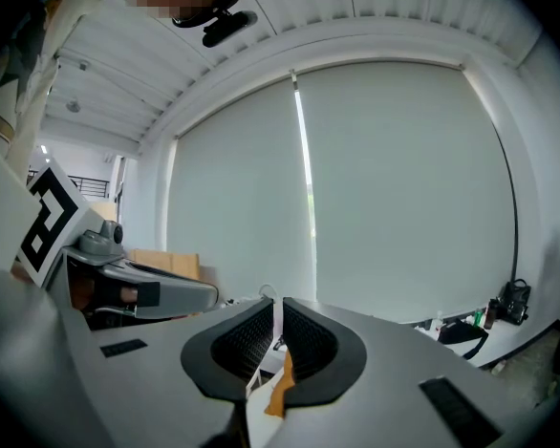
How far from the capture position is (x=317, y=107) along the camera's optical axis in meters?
0.893

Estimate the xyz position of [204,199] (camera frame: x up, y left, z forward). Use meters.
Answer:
(0.244, 0.731, 1.307)

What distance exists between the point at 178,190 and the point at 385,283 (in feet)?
7.118

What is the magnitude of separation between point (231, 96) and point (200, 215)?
1.319 m

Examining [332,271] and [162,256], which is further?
[162,256]

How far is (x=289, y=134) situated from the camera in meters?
0.999

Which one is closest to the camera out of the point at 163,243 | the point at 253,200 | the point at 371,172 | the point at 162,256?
the point at 371,172

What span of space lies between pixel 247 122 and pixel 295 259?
49.94 inches

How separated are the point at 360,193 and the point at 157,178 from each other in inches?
86.05

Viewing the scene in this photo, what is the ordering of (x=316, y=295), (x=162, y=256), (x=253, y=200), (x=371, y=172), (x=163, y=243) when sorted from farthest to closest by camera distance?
(x=163, y=243)
(x=162, y=256)
(x=253, y=200)
(x=316, y=295)
(x=371, y=172)

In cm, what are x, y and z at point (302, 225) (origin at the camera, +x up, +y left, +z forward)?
(-1.3, -15.1, 95.6)

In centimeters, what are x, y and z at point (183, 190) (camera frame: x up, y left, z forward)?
(38.8, 110.6, 146.7)

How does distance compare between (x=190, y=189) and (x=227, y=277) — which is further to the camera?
(x=190, y=189)

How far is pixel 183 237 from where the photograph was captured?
4.671 ft

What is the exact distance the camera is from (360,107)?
0.771 meters

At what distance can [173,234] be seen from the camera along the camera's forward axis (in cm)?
151.3

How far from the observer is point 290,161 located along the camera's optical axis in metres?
0.992

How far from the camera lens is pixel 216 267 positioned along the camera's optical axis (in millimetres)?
1223

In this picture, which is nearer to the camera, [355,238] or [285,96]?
[355,238]

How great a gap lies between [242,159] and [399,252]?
1.339 metres

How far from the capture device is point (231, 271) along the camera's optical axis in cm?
116.0

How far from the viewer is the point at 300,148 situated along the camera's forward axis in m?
0.963

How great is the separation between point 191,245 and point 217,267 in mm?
421
